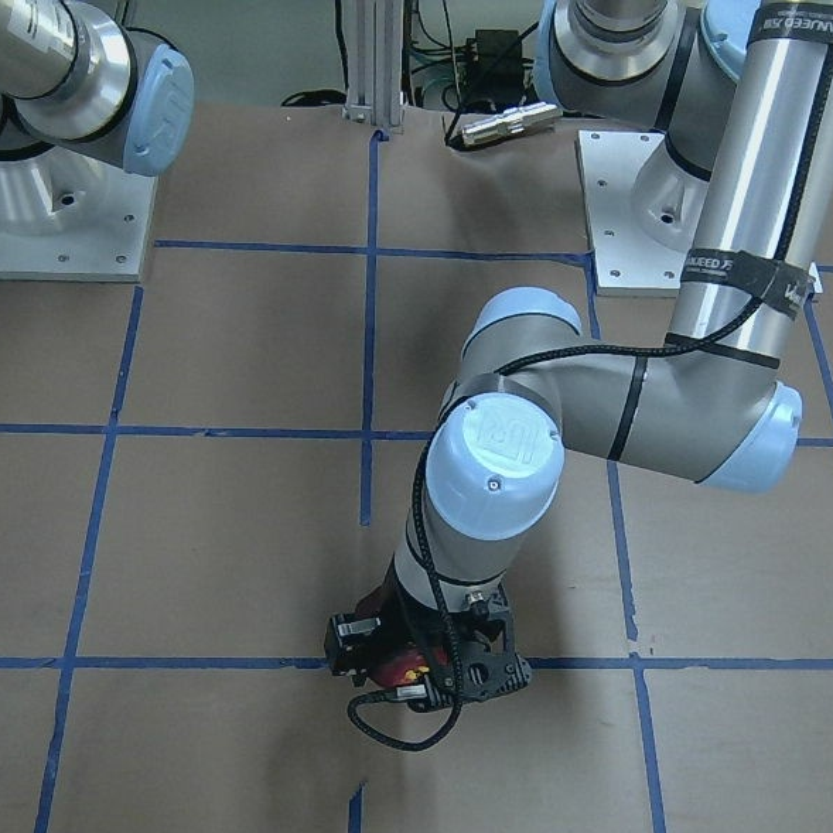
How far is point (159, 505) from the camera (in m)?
0.93
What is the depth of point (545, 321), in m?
0.65
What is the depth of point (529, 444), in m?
0.56
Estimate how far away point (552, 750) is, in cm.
82.4
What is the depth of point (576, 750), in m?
0.82
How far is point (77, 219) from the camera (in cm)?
107.2
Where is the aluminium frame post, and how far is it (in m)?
(374, 27), 1.086 m
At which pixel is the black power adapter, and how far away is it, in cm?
(492, 67), 223.2 cm
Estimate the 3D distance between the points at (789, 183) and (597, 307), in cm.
48.7
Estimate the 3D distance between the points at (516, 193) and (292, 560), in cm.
53.1
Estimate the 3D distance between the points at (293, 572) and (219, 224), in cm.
44.5
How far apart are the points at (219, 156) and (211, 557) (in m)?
0.53
